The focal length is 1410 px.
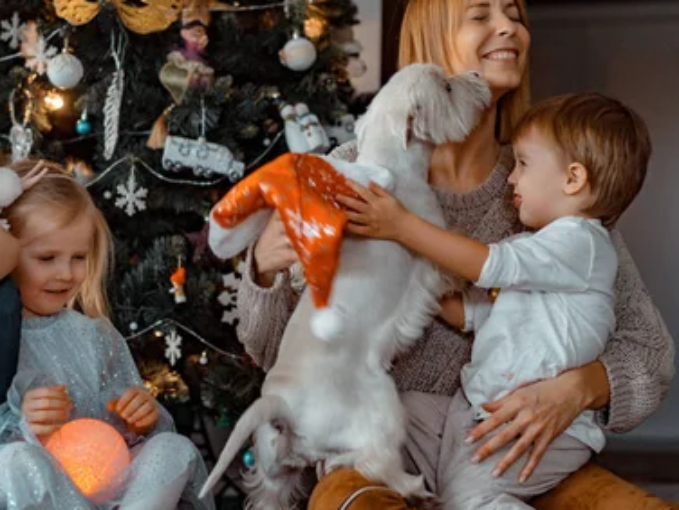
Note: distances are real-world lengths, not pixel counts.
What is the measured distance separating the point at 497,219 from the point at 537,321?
28 centimetres

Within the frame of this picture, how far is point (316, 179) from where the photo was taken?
2028mm

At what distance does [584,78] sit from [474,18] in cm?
426

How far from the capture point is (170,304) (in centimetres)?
307

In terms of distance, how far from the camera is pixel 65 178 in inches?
90.4

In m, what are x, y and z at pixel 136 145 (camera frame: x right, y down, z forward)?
(-0.45, -0.24, 3.14)

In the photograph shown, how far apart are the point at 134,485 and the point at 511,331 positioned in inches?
24.2

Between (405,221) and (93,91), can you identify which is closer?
(405,221)

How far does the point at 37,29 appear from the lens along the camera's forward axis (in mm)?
3189

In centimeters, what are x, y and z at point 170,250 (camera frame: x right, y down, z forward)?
(-37, -1, 308)

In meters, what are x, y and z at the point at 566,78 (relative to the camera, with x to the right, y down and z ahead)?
(1.05, -0.81, 6.56)

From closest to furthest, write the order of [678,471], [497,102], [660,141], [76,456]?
[76,456], [497,102], [678,471], [660,141]

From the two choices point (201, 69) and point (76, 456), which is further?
point (201, 69)

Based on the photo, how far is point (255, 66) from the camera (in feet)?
10.4

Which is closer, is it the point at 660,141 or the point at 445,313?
the point at 445,313

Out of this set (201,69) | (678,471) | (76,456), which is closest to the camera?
(76,456)

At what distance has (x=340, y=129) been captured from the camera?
317cm

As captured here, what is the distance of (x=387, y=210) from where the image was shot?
2036mm

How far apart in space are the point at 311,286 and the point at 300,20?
4.14 feet

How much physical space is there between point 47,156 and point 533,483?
4.88 feet

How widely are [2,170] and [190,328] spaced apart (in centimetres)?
96

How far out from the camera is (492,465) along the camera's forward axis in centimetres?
214

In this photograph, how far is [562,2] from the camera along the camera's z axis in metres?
6.68
